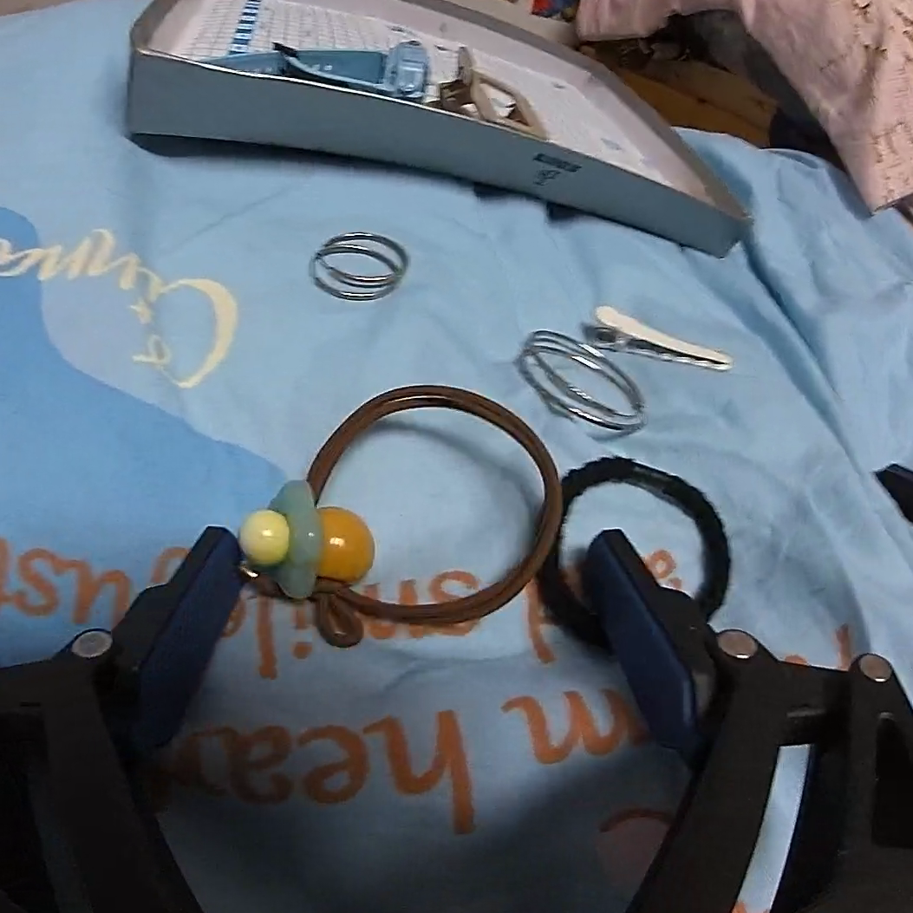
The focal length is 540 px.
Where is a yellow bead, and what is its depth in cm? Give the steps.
Location: (348, 544)
Endpoints: (346, 509), (346, 583)
Apparent size = 583 − 509 = 74 px
Real size ≈ 1.4 cm
Distance from the camera = focal length × real size ÷ apparent size = 540 × 1.4 ÷ 74 = 10.2 cm
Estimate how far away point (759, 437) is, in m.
0.154
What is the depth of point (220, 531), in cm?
9.4
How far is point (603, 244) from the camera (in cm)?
23.9
